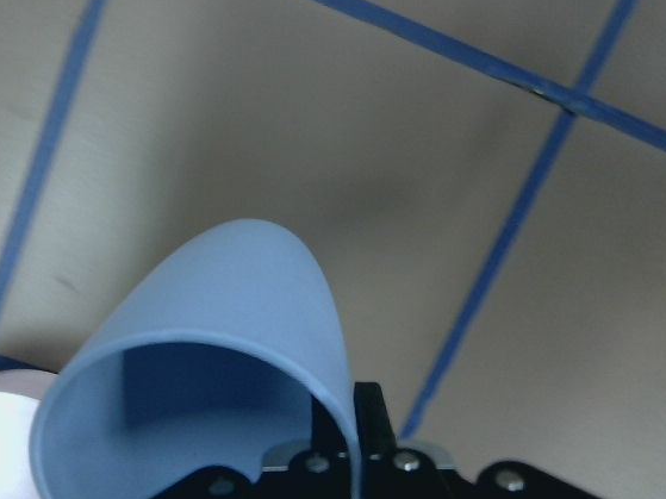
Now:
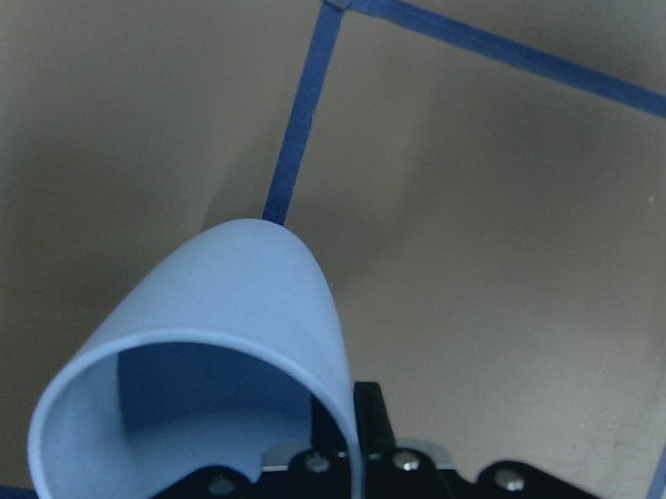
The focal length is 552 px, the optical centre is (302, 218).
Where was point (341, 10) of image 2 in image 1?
[574, 115]
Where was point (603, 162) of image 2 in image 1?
out of view
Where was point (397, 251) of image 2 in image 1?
[584, 300]
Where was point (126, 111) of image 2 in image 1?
[406, 175]
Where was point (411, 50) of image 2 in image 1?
[622, 149]
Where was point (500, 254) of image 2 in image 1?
[664, 312]
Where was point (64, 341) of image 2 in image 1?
hidden
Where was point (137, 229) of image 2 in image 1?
[396, 260]
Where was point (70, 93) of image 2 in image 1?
[370, 158]
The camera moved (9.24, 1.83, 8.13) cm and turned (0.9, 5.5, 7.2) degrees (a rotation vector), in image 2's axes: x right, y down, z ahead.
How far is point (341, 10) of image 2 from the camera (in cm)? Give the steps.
Same point in image 1: (574, 115)
Lens distortion: small
Without the rotation = (574, 115) rotated by (-0.9, -5.5, -7.2) degrees = (497, 99)
Parallax in x = 497 - 341 = 156 px
Pixels from centre = 497 - 302 = 195 px
Depth = (focal length · move right - pixels from centre · move ahead) / parallax = (552 · 9.24 - 195 · 8.13) / 156 = (5100.48 - 1585.35) / 156 = 3515.13 / 156 = 22.5 cm
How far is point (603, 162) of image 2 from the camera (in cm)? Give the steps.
Same point in image 1: out of view, so can't triangulate
Depth ≈ 25.8 cm
